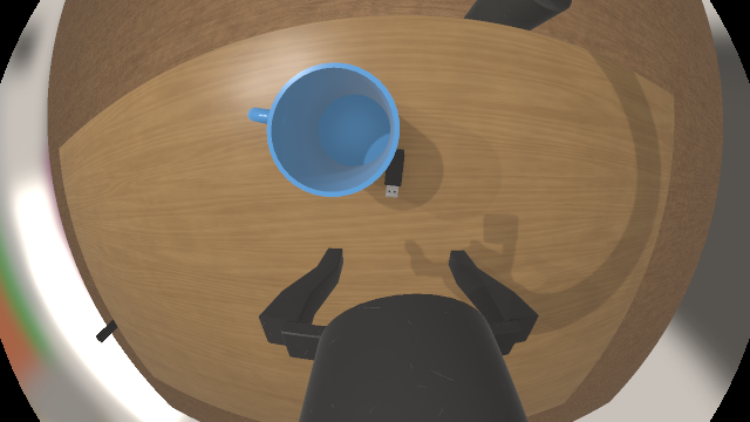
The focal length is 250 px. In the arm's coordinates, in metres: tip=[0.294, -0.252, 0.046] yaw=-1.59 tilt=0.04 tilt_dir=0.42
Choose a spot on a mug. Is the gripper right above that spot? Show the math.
Mug: at (332, 129)
Going straight down, the gripper lands at: (392, 200)
Offset right in the image ≈ -0.060 m
Offset up in the image ≈ 0.071 m
Image right, in the arm's axes = (cos(yaw), sin(yaw)) = (cos(-1.59), sin(-1.59)) = (-0.019, -1.000)
Image up, in the arm's axes = (-sin(yaw), cos(yaw)) = (1.000, -0.019)
Move = offset right · image right + offset up · image up = -0.060 · (-0.019, -1.000) + 0.071 · (1.000, -0.019) = (0.072, 0.059) m
Target = tip + move = (0.294, -0.252) + (0.072, 0.059) = (0.366, -0.193) m
Length of the move = √(0.072² + 0.059²) = 0.093 m
Lined up (within 0.02 m)? 0.093 ≥ 0.02, so no
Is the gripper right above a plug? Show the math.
Plug: at (394, 174)
Going straight down, the gripper lands at: (392, 200)
Offset right in the image ≈ 0.000 m
Offset up in the image ≈ 0.028 m
Image right, in the arm's axes = (cos(yaw), sin(yaw)) = (cos(-1.59), sin(-1.59)) = (-0.019, -1.000)
Image up, in the arm's axes = (-sin(yaw), cos(yaw)) = (1.000, -0.019)
Move = offset right · image right + offset up · image up = 0.000 · (-0.019, -1.000) + 0.028 · (1.000, -0.019) = (0.028, -0.001) m
Target = tip + move = (0.294, -0.252) + (0.028, -0.001) = (0.322, -0.253) m
Length of the move = √(0.028² + (-0.001)²) = 0.028 m
Lined up (within 0.02 m)? 0.028 ≥ 0.02, so no
